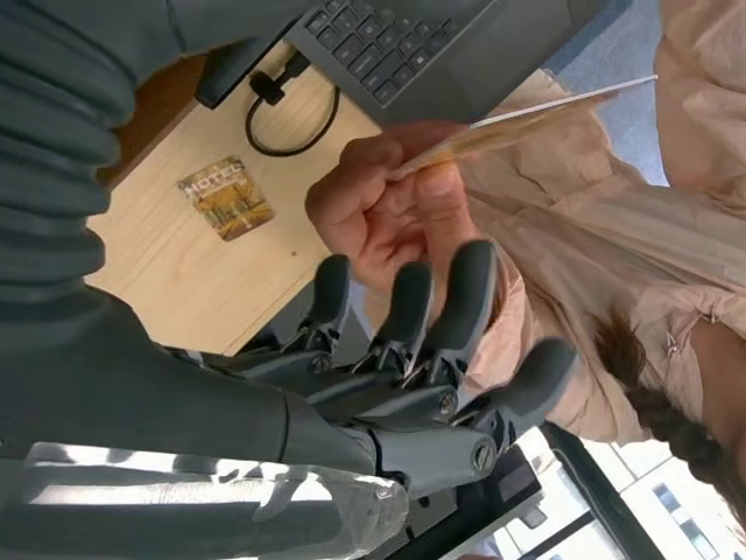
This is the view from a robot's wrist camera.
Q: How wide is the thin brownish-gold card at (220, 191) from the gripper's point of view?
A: I'd say 5 centimeters.
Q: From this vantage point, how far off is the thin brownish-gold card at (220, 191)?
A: It's 45 centimeters away.
